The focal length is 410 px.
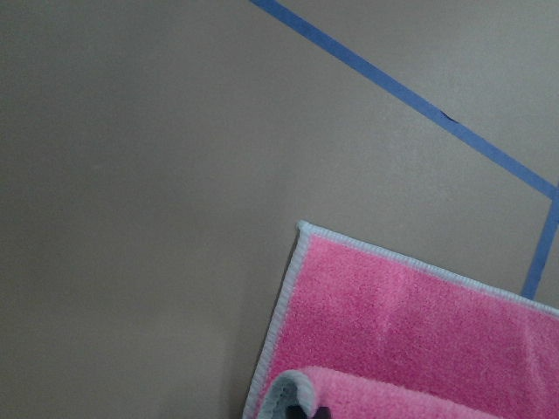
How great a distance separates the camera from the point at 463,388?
0.781 ft

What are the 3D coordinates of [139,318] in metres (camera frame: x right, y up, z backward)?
(-0.072, -0.055, -0.209)

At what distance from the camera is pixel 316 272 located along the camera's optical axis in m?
0.231

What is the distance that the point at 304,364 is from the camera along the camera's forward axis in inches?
8.73

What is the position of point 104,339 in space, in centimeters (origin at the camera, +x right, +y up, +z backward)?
(-8.8, -6.4, -20.4)

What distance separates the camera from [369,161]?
250 millimetres

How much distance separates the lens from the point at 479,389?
24.0cm

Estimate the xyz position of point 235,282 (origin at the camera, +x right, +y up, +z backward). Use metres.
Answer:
(-0.024, -0.039, -0.222)

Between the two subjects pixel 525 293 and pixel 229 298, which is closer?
pixel 229 298

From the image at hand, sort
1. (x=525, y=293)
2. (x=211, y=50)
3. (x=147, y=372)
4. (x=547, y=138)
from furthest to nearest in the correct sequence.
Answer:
1. (x=547, y=138)
2. (x=525, y=293)
3. (x=211, y=50)
4. (x=147, y=372)

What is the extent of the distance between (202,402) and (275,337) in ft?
0.164

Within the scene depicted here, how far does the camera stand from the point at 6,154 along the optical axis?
0.206 meters

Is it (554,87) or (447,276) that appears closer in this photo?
(447,276)

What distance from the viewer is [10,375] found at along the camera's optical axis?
7.58 inches

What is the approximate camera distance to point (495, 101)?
27.8cm

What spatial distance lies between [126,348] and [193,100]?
0.139m

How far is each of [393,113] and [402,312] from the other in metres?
0.124

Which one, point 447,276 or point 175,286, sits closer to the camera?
point 175,286

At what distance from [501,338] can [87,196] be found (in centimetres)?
25.4

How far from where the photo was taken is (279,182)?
236 mm

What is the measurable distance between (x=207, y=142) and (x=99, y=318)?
109 mm

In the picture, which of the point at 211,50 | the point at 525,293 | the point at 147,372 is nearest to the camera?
the point at 147,372

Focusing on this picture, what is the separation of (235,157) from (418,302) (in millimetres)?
138
